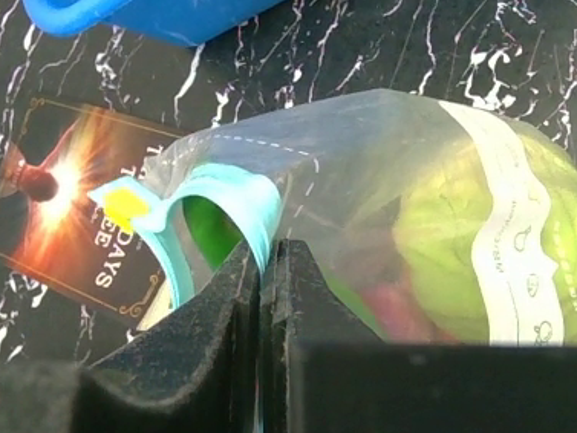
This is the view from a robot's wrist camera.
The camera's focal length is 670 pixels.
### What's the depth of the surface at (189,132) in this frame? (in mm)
497 mm

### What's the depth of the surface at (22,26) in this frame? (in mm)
608 mm

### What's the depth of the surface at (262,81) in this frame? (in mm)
469 mm

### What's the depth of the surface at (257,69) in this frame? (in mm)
473 mm

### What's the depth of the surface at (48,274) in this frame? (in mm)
531 mm

